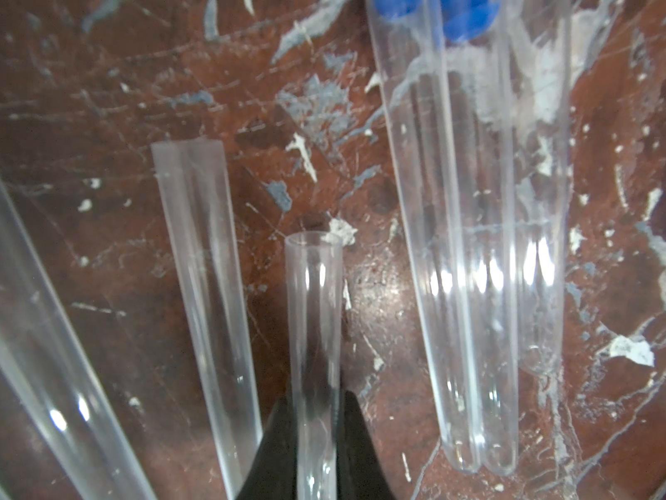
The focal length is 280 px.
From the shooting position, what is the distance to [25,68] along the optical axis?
5.8cm

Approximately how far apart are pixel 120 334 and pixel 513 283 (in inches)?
4.90

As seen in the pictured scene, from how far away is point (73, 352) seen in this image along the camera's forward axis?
7.7cm

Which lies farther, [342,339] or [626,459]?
[626,459]

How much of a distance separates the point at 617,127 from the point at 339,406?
116mm

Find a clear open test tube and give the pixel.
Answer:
(314, 303)

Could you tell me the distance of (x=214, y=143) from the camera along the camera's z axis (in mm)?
70

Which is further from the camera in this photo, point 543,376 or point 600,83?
point 543,376

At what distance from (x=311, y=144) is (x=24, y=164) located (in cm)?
7.0

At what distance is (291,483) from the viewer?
0.202ft

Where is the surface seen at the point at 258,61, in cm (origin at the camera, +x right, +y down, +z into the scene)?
(-1.8, -4.3, 6.7)

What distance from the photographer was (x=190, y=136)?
0.225 feet

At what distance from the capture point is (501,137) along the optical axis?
3.25 inches

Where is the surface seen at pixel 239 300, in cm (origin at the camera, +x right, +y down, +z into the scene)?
(-2.8, 1.4, 8.2)

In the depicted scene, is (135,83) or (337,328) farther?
(337,328)

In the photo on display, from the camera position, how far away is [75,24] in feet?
0.191

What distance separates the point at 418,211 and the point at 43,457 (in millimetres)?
139

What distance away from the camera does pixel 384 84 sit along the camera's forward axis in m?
0.073
